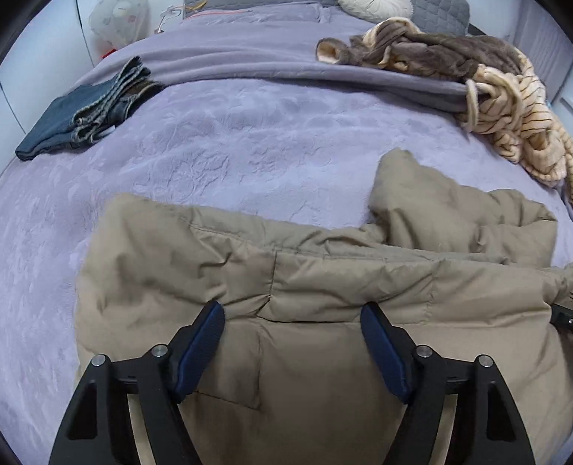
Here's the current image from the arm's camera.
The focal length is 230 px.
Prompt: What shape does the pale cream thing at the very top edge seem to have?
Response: Rounded

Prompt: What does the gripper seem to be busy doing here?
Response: It seems to be handling a tan garment on a bed, perhaps to fold or straighten it.

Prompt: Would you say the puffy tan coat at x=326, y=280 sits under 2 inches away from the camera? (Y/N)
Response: N.

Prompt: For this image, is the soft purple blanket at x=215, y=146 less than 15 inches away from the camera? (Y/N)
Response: Y.

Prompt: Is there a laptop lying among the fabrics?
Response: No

